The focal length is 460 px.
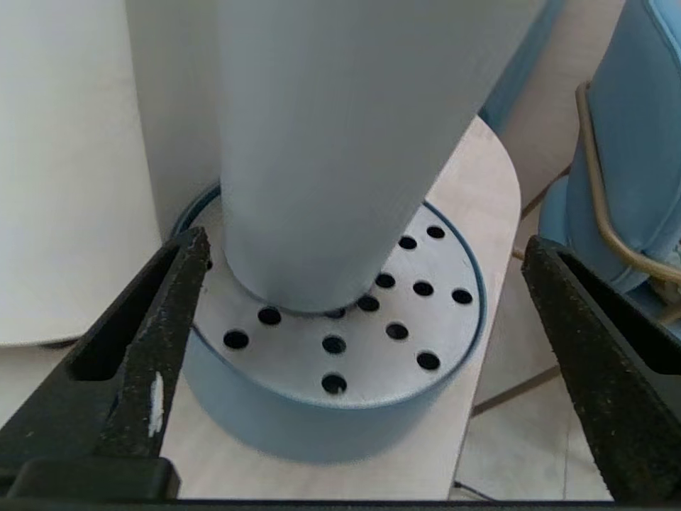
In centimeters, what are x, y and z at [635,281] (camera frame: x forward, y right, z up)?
(65.0, 40.7, -3.6)

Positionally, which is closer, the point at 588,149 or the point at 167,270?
the point at 167,270

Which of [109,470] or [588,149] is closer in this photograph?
[109,470]

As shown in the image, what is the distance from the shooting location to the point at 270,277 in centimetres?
14.7

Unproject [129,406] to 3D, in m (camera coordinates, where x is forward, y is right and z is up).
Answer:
(0.077, -0.036, -0.026)

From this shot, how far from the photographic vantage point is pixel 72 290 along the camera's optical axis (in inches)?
6.12

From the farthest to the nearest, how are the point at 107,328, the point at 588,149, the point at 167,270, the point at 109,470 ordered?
1. the point at 588,149
2. the point at 167,270
3. the point at 107,328
4. the point at 109,470

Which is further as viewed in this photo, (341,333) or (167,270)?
(341,333)

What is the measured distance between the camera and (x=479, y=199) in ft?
0.998

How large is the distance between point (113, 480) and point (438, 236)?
0.546 feet

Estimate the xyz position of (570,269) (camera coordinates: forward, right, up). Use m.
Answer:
(0.109, 0.053, -0.003)

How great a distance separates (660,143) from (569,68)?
23.29 inches

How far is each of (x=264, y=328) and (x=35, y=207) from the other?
76 mm

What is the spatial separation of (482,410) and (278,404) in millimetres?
915

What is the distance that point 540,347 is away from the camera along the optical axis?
1.117m

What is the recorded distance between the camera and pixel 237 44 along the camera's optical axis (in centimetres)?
9.4

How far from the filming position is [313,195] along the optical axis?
0.114m

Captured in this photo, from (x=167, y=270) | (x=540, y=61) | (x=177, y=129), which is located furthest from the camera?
(x=540, y=61)

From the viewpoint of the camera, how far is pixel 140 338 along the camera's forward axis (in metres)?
0.084

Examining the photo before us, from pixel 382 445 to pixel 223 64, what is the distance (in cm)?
14.0

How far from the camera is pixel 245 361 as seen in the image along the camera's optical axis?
0.143 metres

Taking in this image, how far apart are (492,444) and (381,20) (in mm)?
1019

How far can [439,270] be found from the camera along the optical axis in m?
0.185
